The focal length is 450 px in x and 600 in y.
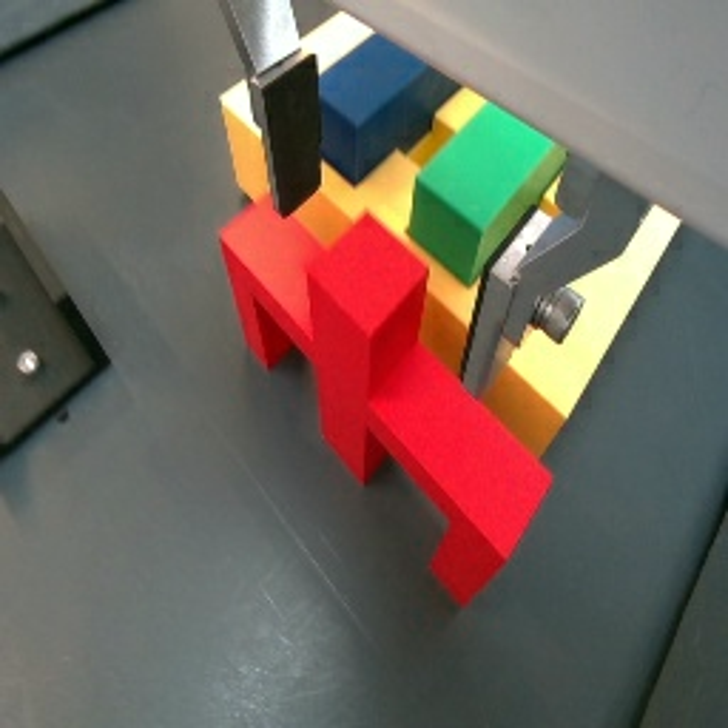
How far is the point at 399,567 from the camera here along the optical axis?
20.8 cm

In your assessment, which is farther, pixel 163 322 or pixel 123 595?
pixel 163 322

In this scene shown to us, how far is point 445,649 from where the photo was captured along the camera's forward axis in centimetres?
19.4

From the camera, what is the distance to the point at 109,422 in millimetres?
237

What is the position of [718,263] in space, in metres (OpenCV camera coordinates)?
(0.235, -0.049, 0.286)

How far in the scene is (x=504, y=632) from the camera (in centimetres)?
19.7

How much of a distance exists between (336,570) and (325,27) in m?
0.256

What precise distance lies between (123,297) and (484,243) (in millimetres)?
213

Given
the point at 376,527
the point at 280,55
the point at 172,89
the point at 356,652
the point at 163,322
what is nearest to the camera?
the point at 280,55

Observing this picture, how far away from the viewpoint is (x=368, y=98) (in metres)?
0.218

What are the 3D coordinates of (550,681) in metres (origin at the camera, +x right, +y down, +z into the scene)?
(0.084, 0.103, 0.190)

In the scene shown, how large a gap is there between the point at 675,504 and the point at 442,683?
13.7cm

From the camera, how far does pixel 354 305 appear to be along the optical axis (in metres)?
0.144

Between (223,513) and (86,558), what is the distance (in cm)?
6.5

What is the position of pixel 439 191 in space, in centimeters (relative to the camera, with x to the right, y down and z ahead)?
(3.6, -5.6, 19.2)

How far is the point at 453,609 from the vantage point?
201mm

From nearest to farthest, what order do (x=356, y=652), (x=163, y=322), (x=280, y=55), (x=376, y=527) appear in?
1. (x=280, y=55)
2. (x=356, y=652)
3. (x=376, y=527)
4. (x=163, y=322)

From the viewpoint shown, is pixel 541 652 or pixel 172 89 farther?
pixel 172 89

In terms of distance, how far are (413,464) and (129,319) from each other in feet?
0.631

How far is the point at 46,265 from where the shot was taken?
216mm

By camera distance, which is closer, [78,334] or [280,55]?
[280,55]

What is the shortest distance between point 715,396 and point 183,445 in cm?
29.2

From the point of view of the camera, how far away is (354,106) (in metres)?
0.215
